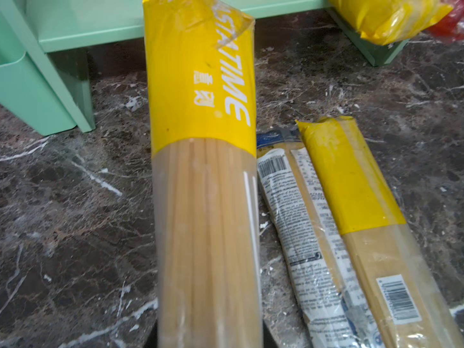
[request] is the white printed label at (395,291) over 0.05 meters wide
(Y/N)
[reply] N
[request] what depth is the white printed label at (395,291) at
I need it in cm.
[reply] 21.2 centimeters from the camera.
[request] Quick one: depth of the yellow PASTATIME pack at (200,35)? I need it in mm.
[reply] Depth: 126 millimeters.
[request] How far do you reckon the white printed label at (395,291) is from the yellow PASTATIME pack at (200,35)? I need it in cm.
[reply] I get 27.5 centimeters.
